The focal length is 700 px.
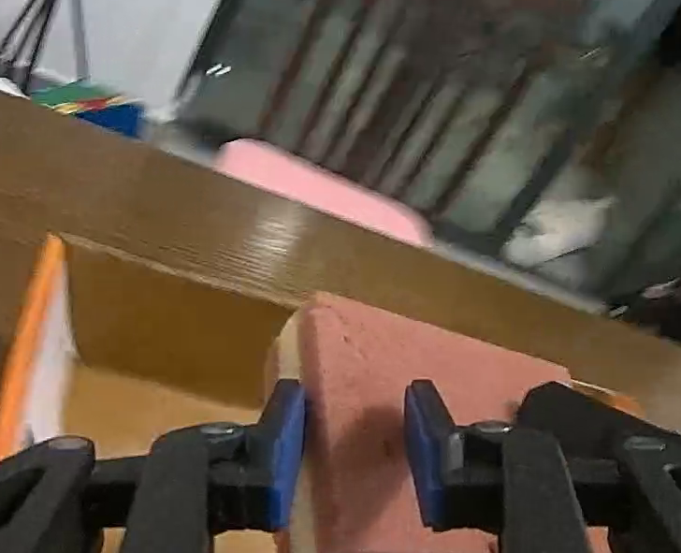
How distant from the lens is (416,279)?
0.522 m

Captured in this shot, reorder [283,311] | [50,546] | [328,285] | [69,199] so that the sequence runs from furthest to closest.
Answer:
1. [328,285]
2. [69,199]
3. [283,311]
4. [50,546]

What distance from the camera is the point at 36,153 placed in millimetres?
411

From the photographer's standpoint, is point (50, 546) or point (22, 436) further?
point (22, 436)

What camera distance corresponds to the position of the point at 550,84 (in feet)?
6.773

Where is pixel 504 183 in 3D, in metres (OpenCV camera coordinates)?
(0.546, -0.305, 2.271)

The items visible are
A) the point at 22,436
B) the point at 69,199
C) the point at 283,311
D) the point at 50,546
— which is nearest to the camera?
the point at 50,546

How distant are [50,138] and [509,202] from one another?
6.645 feet

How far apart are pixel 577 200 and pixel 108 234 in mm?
2377

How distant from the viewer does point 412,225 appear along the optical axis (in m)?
1.165

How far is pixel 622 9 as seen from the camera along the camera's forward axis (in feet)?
6.205

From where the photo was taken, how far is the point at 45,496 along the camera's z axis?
0.080 m

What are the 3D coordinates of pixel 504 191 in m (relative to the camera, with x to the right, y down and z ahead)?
(0.549, -0.282, 2.284)

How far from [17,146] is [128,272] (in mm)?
183

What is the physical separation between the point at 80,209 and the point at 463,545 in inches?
12.80

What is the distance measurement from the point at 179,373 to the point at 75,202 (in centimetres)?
14.5

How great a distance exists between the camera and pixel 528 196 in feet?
7.390

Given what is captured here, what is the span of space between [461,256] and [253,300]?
2058 mm

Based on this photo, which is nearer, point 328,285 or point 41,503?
point 41,503

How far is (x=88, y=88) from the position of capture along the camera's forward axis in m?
1.472

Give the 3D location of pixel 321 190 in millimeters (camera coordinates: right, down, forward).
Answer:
(-31, -137, 1114)

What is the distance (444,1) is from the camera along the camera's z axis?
1.390 meters
